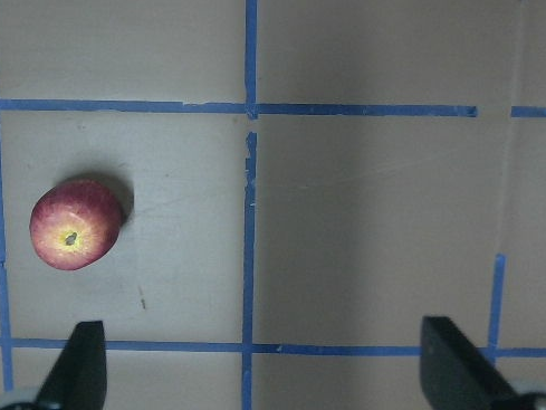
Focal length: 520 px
The estimated width of the red apple at (76, 219) is 80 millimeters.
The camera's distance to the red apple at (76, 219) comes out to 435 millimeters.
